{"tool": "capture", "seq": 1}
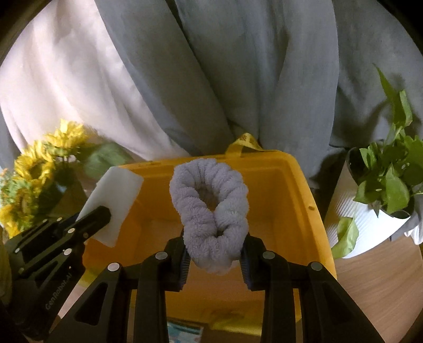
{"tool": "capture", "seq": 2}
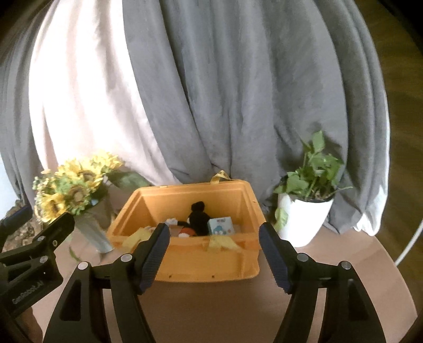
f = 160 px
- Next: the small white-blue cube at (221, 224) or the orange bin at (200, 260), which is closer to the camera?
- The orange bin is closer.
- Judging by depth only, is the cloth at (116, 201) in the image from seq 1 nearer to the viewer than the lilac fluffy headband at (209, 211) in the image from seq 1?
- nope
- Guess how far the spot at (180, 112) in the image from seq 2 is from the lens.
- The camera is 33.0cm from the spot at (180, 112) in the image from seq 2.
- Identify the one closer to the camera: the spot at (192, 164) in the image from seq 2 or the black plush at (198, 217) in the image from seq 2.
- The black plush at (198, 217) in the image from seq 2, I think.
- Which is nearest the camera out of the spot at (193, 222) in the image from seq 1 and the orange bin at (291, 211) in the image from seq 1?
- That's the spot at (193, 222) in the image from seq 1.
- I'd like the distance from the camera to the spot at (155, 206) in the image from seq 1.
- Roughly 27.7cm from the viewpoint.
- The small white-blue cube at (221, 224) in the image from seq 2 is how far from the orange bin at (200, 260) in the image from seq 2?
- About 9.6cm.
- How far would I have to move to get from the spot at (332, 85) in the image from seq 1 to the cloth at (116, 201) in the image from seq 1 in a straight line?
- Straight line: 27.3cm.
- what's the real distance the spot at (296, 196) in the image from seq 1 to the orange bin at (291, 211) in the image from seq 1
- 1.9cm
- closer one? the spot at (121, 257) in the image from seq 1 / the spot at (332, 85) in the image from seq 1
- The spot at (332, 85) in the image from seq 1 is nearer.
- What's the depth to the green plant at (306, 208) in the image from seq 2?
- The green plant at (306, 208) in the image from seq 2 sits about 28.1cm away.
